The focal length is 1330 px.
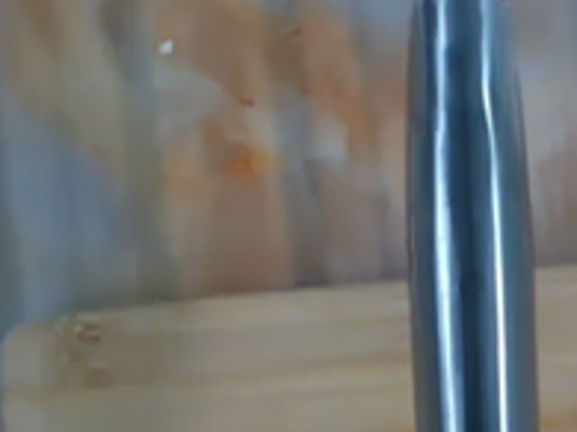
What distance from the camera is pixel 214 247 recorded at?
0.355 m

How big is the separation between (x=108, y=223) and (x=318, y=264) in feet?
0.183

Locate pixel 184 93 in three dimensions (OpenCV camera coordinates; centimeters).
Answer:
(-2.6, -3.2, 35.9)

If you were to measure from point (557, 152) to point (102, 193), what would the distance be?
11.9 cm

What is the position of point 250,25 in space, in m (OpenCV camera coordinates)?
(-0.010, -0.050, 0.358)

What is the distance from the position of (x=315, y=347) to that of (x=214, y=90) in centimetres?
7.4

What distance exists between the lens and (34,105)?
0.365 meters

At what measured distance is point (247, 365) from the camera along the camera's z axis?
33.7 cm

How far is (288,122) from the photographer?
35.4 cm

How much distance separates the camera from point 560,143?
342 mm

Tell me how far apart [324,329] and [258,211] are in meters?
0.039

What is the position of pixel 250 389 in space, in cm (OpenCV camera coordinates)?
(-1.0, 4.3, 33.6)

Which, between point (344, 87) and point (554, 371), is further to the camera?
point (344, 87)

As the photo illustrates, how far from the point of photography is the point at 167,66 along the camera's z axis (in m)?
0.361

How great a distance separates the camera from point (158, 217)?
35.8 cm

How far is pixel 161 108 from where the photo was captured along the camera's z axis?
36.0cm

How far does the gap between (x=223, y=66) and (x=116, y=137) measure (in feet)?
0.109

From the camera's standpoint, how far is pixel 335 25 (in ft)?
1.163

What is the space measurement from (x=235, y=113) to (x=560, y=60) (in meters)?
0.086
